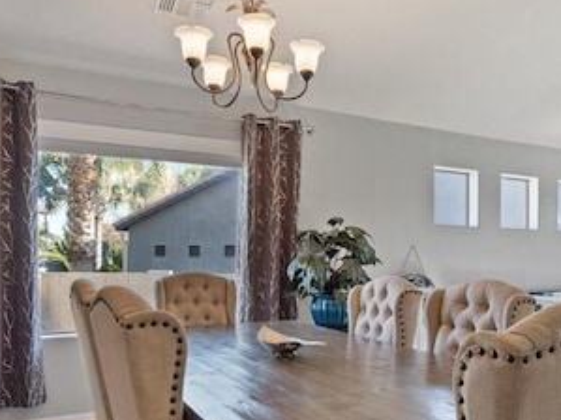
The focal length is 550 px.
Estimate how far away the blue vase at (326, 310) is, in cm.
437.1
